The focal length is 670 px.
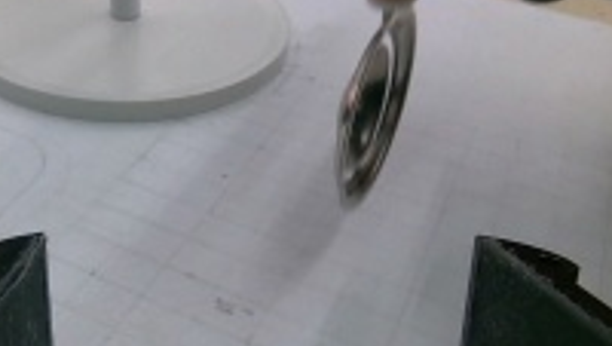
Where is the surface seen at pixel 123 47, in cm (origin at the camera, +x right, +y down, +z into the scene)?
(-10.8, -7.4, 38.9)

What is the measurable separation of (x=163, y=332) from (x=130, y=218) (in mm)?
67

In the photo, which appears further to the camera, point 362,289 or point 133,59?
point 133,59

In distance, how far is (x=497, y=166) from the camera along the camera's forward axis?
1.208 feet

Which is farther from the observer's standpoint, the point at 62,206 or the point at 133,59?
the point at 133,59

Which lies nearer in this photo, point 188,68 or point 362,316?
point 362,316

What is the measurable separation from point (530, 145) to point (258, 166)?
155mm

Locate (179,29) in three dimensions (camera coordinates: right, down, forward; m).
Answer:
(-0.080, -0.088, 0.415)

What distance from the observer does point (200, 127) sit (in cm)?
35.6

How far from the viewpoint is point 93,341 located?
0.235 meters

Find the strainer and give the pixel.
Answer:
[371,111]

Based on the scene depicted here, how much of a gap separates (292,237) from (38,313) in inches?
8.24

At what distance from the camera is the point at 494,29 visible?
505mm

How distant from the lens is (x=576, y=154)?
39.1cm

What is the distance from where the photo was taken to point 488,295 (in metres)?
0.108

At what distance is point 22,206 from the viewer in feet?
0.939

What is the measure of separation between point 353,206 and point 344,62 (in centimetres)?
14.0

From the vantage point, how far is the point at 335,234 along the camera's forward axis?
306mm
